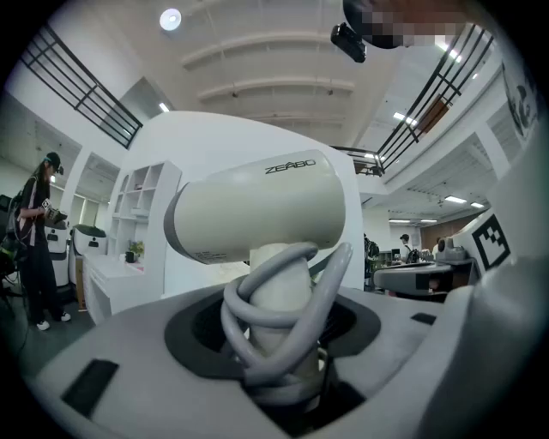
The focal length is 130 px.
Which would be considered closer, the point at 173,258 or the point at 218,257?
the point at 218,257

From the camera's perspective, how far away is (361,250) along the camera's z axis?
96.0 centimetres

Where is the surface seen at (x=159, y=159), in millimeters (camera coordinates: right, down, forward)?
(-1755, -910, 1494)

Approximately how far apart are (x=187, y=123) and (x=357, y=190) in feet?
8.710

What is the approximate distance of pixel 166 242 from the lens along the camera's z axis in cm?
118.3

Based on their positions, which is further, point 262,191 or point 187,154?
point 187,154

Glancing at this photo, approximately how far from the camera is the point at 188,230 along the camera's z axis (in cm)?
10.2

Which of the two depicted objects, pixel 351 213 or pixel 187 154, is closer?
pixel 351 213

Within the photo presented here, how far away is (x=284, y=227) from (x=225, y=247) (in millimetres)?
52

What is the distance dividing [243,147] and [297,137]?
61.4cm

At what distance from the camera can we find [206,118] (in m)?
1.596

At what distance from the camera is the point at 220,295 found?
0.270 feet

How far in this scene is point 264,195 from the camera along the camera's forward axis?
0.307ft

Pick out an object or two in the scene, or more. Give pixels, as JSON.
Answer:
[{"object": "grey cord", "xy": [287, 317]}]

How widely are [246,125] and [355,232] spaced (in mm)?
1737

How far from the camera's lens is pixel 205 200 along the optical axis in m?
0.100

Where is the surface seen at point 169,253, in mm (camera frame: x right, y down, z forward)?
(-1129, 370, 1156)

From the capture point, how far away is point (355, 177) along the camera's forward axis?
1126 millimetres
